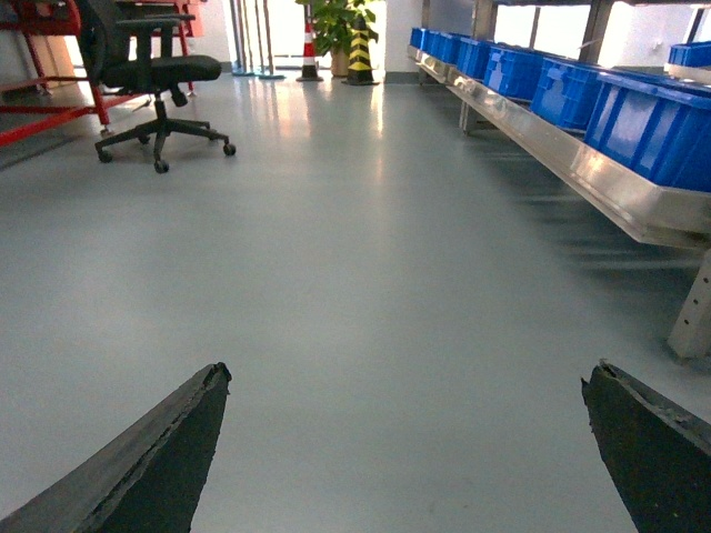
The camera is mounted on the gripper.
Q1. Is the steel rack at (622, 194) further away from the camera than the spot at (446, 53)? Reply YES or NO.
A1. NO

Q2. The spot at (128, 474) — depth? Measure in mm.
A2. Looks like 69 mm.

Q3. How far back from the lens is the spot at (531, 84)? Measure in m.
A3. 1.57 m from the camera.

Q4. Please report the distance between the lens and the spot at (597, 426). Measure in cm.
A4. Approximately 10 cm.

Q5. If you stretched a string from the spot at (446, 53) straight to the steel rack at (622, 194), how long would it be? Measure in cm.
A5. About 201 cm apart.

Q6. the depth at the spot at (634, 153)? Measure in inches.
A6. About 35 in.

